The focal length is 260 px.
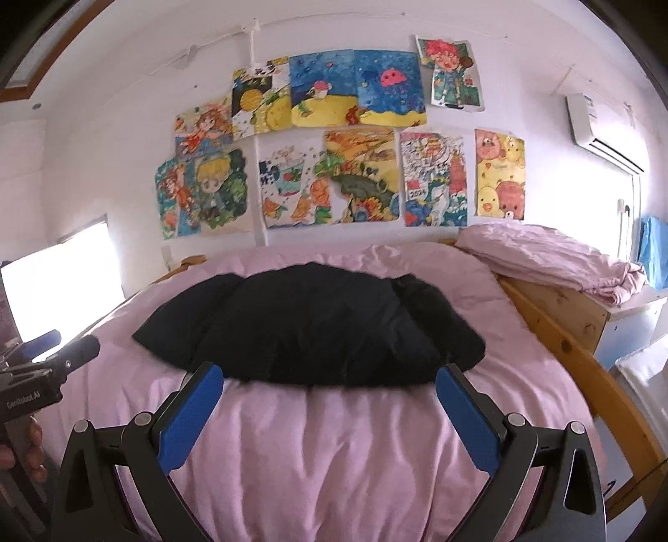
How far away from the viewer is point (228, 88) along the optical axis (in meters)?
0.743

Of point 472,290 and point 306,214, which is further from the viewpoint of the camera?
point 306,214

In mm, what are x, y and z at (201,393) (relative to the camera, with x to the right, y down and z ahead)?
(-53, 43, 89)

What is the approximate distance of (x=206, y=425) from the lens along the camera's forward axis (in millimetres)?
240

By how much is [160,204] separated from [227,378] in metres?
1.045

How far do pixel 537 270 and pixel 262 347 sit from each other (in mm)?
542

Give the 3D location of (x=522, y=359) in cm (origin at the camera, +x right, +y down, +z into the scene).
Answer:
(28.6, 10.6, 29.1)

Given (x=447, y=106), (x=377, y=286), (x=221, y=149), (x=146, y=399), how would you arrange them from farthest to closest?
(x=221, y=149), (x=447, y=106), (x=377, y=286), (x=146, y=399)

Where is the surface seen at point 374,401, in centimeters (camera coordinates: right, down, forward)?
(5.2, 13.6, 28.1)

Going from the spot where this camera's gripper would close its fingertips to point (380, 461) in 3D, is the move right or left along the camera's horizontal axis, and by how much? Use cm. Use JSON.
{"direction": "right", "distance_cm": 4.8}

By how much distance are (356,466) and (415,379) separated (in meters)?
0.122

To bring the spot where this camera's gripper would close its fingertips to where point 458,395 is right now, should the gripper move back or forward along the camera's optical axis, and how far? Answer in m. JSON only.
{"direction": "back", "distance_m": 0.043}

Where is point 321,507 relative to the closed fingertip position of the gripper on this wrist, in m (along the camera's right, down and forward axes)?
(-0.009, 0.163, 0.039)

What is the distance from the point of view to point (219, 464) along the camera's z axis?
20.0cm

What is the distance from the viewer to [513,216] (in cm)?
84.5

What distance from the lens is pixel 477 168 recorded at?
0.797 m

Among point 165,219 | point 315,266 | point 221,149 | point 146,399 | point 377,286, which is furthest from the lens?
point 165,219

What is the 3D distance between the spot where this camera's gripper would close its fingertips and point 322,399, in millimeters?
191

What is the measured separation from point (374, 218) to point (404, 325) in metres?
0.698

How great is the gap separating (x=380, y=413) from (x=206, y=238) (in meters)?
1.013

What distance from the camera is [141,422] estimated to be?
0.059m

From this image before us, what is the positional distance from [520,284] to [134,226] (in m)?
1.587

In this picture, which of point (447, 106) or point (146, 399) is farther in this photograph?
point (447, 106)

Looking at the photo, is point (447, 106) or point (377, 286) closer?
point (377, 286)

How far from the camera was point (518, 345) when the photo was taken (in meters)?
0.328

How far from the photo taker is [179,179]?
2.968 ft

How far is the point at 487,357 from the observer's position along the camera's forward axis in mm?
311
